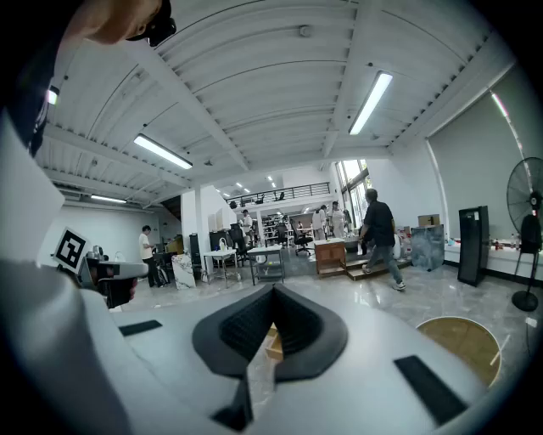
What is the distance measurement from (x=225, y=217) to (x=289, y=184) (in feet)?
11.58

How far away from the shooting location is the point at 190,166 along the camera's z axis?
6.956 feet

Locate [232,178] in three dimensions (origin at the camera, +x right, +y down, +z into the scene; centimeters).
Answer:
(-108.6, -113.8, 324.1)

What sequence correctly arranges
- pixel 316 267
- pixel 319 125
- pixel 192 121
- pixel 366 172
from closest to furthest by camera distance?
pixel 192 121 < pixel 319 125 < pixel 316 267 < pixel 366 172

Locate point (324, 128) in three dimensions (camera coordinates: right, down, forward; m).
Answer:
(0.954, -1.744, 2.013)

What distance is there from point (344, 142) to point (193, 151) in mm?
3274

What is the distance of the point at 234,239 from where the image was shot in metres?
3.29

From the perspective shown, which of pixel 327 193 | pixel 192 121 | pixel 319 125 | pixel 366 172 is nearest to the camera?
pixel 192 121

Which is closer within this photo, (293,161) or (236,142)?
(236,142)

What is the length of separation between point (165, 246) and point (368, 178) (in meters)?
7.84

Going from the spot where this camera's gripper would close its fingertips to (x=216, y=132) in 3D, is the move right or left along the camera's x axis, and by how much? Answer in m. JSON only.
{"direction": "left", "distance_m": 0.867}

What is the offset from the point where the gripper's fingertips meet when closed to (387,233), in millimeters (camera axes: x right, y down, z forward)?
(1686, 118, 1425)

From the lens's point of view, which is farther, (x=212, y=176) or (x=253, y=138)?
(x=212, y=176)

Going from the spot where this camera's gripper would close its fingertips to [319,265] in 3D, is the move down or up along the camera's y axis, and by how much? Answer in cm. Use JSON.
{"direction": "down", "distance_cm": 87.9}

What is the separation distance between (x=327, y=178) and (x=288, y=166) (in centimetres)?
385.6

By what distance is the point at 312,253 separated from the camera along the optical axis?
12.004 ft

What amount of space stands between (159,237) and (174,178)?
3.58 metres

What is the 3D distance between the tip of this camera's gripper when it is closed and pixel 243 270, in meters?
3.28

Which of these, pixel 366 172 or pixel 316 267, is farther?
pixel 366 172

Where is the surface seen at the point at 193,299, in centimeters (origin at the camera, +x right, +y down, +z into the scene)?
(-156.3, 152.4, 205.2)

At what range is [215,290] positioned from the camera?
245.7 cm

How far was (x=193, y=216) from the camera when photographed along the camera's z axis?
3910 millimetres

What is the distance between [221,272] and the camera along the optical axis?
10.307ft

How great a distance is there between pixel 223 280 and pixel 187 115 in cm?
348.9

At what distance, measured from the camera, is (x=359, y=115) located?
1285 millimetres

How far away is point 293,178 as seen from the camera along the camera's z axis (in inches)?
244.55

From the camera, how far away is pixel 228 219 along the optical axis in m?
4.60
